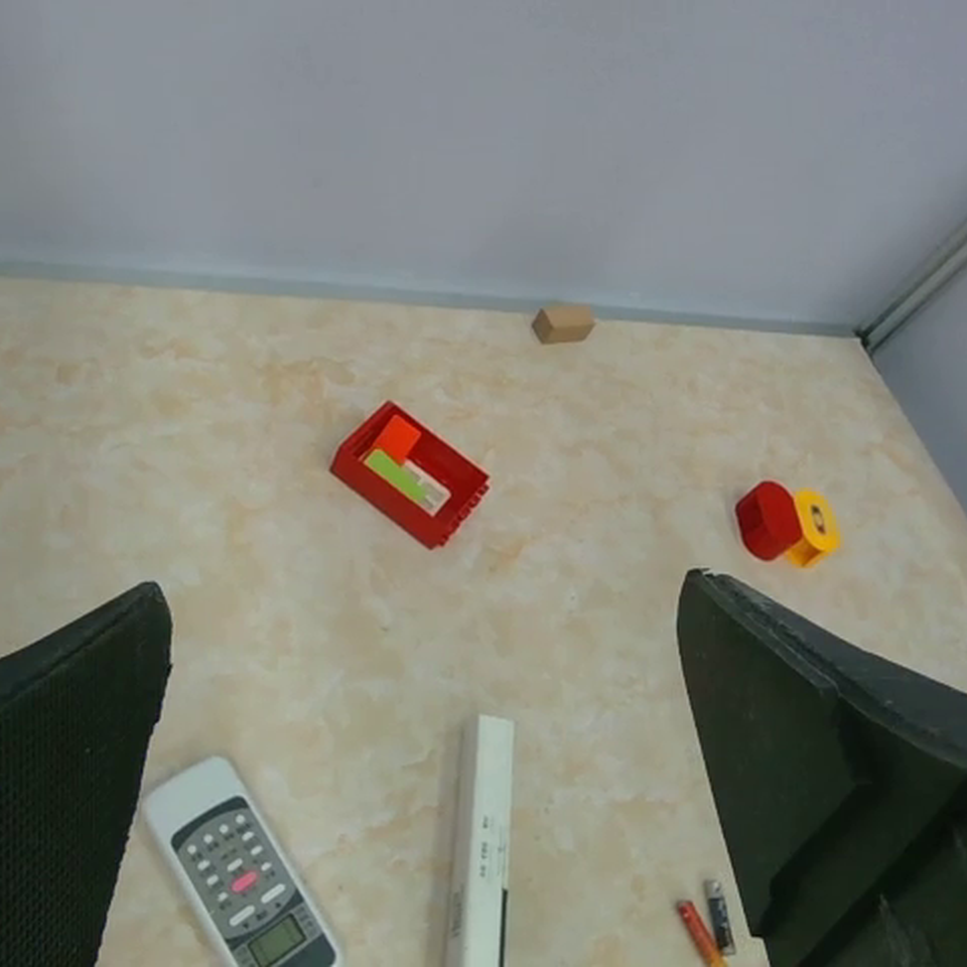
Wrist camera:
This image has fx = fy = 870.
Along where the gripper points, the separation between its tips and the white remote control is 4.0 cm.
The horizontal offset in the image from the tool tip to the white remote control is 9.2 cm to the left.
